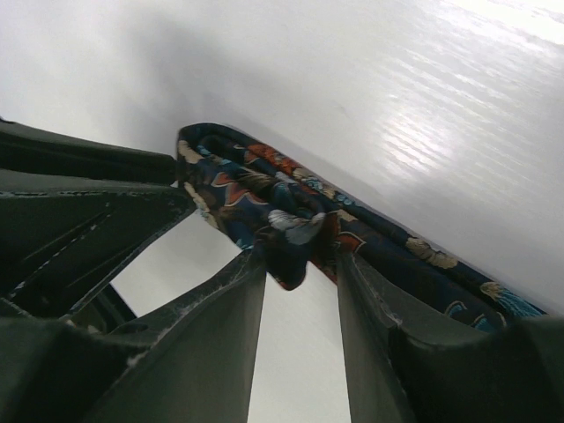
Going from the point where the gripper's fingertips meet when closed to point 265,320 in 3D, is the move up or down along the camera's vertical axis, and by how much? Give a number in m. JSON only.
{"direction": "down", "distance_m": 0.044}

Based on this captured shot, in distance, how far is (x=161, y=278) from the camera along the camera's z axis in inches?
11.20

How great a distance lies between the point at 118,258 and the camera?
0.17 meters

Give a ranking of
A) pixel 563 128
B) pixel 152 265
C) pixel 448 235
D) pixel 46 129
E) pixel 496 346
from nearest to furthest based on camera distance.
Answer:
pixel 496 346 → pixel 563 128 → pixel 448 235 → pixel 152 265 → pixel 46 129

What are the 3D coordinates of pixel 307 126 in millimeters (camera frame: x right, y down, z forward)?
(11, -37, 163)

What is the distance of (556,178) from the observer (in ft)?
0.35

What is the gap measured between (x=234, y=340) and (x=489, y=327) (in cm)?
8.1

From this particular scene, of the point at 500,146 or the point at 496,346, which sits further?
the point at 500,146

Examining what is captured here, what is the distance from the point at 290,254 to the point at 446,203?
0.06m

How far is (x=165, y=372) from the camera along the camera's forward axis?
5.2cm

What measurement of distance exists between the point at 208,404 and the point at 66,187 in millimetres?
116

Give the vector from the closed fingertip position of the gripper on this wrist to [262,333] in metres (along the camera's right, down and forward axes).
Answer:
(-0.019, 0.054, 0.074)

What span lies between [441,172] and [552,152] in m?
0.03

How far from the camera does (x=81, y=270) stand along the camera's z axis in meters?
0.17

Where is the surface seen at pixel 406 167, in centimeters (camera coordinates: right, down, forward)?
(4.7, -1.6, 13.9)

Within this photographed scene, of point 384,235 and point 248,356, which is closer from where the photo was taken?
point 248,356

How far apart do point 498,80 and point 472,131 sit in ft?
0.06

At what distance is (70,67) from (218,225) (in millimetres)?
221

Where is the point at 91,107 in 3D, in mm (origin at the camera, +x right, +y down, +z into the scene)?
(-139, -76, 285)

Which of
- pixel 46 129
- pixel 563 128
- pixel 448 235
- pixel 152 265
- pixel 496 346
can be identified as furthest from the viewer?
pixel 46 129

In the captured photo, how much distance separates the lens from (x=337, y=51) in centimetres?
14.4

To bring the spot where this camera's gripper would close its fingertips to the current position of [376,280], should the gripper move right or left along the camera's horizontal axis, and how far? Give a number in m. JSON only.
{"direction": "right", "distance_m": 0.019}

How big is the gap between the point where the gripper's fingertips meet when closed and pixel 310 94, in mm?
67

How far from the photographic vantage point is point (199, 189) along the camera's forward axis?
16.1 cm

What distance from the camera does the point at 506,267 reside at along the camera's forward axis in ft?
0.41

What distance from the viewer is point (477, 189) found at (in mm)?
124

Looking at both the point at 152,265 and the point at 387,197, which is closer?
the point at 387,197
